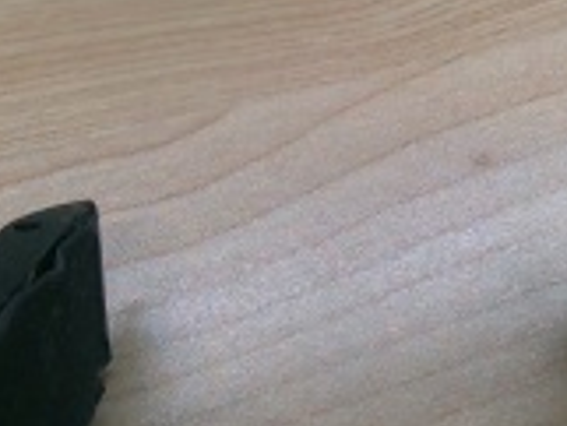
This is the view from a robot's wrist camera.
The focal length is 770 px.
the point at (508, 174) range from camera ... 11.9cm
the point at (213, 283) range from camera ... 11.1cm
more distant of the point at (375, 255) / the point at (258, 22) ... the point at (258, 22)
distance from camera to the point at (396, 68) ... 13.0cm
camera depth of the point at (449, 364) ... 10.5cm
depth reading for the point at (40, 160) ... 12.2cm
